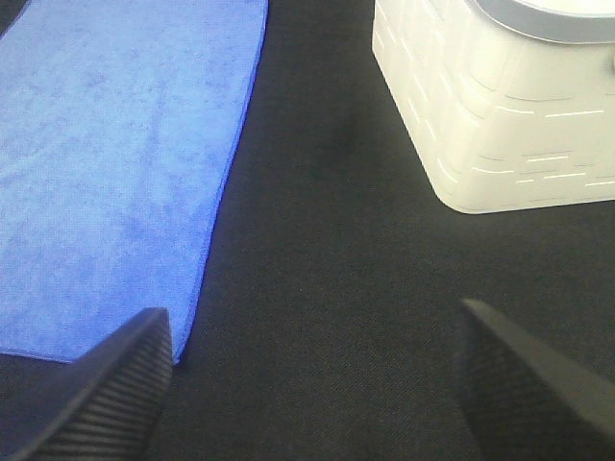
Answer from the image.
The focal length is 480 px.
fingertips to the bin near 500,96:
right: 14.1 centimeters, up: 2.8 centimeters, forward: 24.5 centimeters
